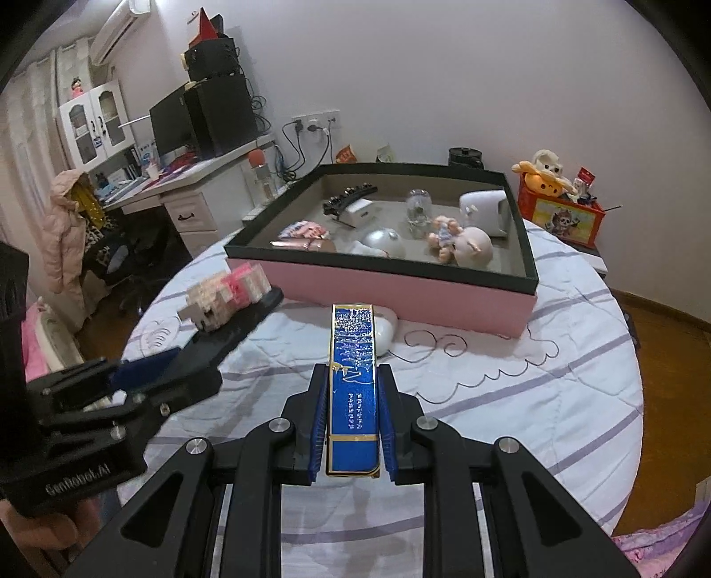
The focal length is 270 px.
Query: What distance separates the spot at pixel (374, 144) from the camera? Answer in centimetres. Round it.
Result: 106 centimetres
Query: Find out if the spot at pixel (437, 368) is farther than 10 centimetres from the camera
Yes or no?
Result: Yes
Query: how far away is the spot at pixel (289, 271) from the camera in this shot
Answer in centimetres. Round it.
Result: 24 centimetres
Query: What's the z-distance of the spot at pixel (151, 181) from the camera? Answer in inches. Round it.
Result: 46 inches
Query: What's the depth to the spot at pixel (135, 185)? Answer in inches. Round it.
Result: 53 inches
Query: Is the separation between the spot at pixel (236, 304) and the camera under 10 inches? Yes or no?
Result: Yes
